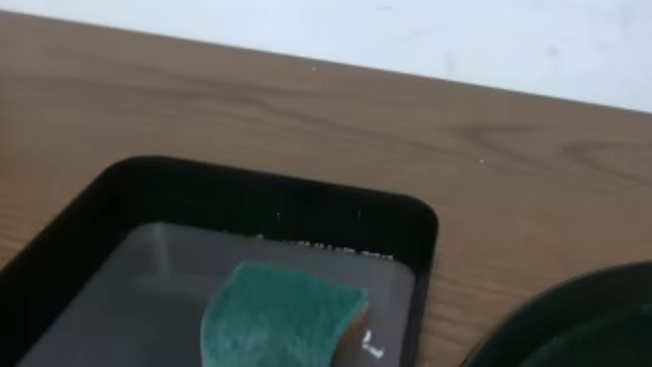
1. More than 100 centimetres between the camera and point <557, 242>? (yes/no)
no
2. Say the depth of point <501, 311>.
35.0 centimetres
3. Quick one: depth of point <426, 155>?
49.1 centimetres
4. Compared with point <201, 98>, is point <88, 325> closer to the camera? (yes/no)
yes
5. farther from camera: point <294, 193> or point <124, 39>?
point <124, 39>
